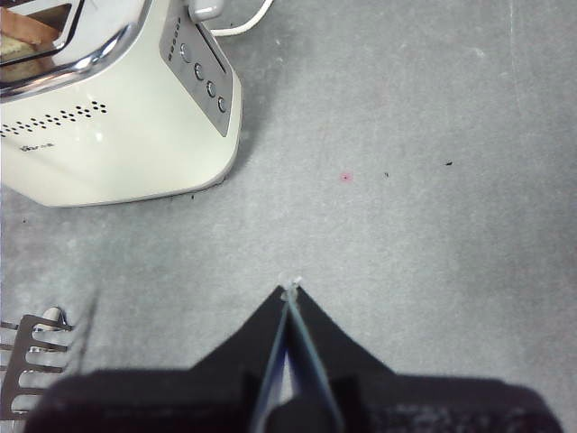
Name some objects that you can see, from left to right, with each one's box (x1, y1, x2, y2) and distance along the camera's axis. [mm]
cream toaster: [0, 0, 242, 207]; 286 mm
bread slice: [0, 34, 43, 82]; 276 mm

